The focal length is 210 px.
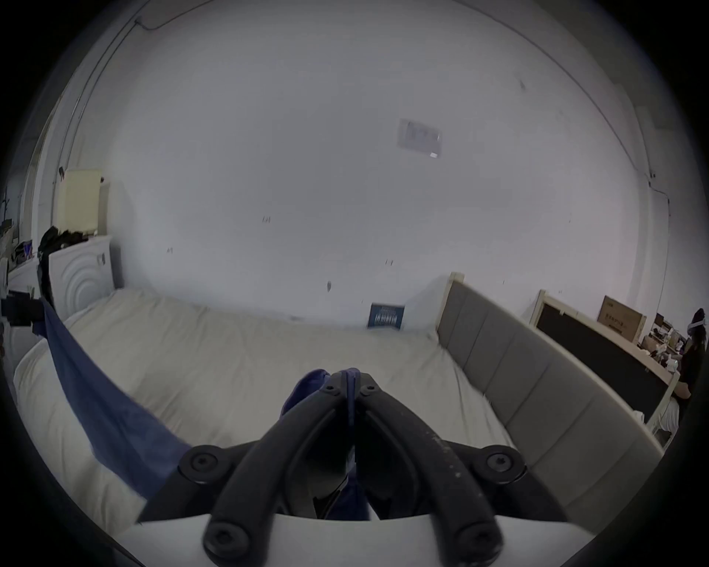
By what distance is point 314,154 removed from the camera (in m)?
0.829

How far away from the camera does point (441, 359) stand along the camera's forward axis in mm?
778

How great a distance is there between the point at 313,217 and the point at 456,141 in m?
0.829

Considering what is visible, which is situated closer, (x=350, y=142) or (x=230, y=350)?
(x=230, y=350)

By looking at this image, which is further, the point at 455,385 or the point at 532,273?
the point at 532,273

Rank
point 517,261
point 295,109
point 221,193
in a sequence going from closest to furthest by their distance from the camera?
point 295,109
point 221,193
point 517,261

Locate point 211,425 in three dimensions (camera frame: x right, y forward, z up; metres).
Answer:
(-0.354, 0.359, -0.348)

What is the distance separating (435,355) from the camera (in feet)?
2.658

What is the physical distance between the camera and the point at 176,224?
86.3 centimetres

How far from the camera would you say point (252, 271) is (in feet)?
3.172

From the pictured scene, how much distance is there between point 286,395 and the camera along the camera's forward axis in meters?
0.530

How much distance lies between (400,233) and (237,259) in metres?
0.813

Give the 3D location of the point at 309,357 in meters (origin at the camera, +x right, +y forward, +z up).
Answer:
(-0.165, 0.725, -0.268)

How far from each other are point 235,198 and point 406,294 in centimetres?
97.7

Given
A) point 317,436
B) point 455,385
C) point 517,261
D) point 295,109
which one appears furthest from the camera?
point 517,261

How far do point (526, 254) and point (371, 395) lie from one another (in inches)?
56.59

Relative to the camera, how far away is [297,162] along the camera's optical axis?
2.742 feet

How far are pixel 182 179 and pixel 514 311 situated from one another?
2.166 metres

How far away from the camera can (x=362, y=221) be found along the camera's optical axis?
932 mm

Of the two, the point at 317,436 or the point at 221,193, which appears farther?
the point at 221,193

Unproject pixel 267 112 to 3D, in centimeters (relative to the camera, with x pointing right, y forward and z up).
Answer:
(-42.9, 73.9, 84.2)

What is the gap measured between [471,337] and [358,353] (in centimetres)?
44.3

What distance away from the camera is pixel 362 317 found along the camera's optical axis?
106.6cm
